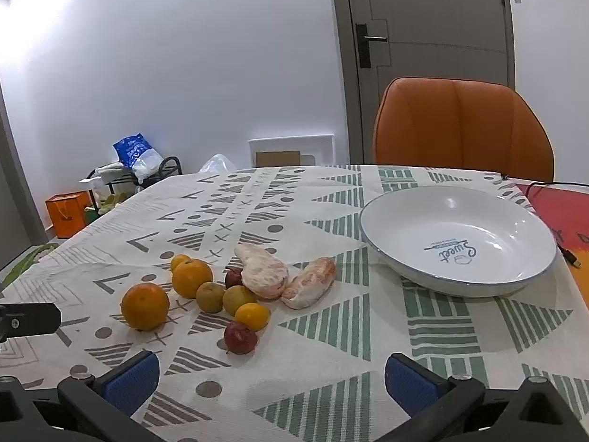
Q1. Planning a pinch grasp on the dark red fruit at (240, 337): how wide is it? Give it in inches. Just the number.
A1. 1.0

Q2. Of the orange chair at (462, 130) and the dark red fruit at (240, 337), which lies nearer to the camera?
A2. dark red fruit

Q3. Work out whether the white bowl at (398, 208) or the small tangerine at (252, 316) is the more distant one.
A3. white bowl

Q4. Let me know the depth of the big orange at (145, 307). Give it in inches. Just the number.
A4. 11.3

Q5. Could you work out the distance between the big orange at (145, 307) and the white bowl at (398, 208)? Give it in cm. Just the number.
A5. 28.5

